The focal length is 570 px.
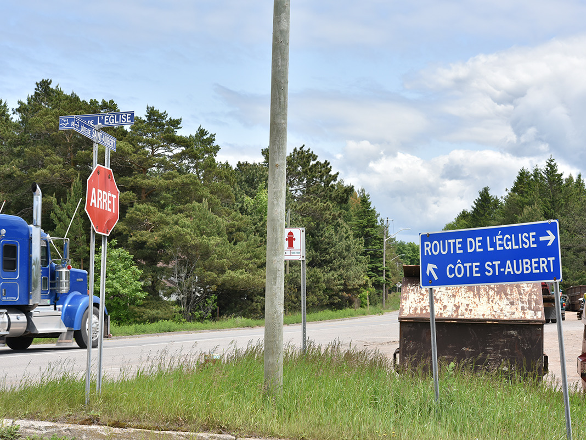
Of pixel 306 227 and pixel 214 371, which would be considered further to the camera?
pixel 306 227

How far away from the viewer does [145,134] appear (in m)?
34.4

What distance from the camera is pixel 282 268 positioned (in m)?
6.48

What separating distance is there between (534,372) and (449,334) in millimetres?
1084

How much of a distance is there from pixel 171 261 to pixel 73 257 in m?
5.39

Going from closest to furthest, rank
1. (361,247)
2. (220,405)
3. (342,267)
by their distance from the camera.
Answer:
(220,405)
(342,267)
(361,247)

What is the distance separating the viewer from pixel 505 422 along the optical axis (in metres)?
5.34

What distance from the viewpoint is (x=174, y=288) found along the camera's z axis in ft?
110

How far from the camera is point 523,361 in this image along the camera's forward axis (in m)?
7.07

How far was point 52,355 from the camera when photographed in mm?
13602

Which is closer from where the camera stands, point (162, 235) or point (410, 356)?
point (410, 356)

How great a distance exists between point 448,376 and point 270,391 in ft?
6.61

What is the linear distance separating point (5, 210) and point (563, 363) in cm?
3395

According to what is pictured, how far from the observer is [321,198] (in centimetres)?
4816

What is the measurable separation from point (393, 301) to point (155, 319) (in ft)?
150

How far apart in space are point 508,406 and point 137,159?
2920cm

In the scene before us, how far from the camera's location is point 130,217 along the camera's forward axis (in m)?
30.8

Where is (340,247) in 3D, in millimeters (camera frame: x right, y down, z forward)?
(4057, 2349, 48560)

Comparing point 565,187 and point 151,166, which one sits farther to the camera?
point 565,187

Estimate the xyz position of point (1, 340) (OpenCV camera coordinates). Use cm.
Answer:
(-732, 303, 1415)

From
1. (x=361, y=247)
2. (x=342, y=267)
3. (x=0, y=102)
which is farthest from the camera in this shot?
(x=361, y=247)

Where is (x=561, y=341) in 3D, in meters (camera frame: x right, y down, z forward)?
(2.20, 1.00, 4.68)

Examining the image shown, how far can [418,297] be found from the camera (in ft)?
25.7
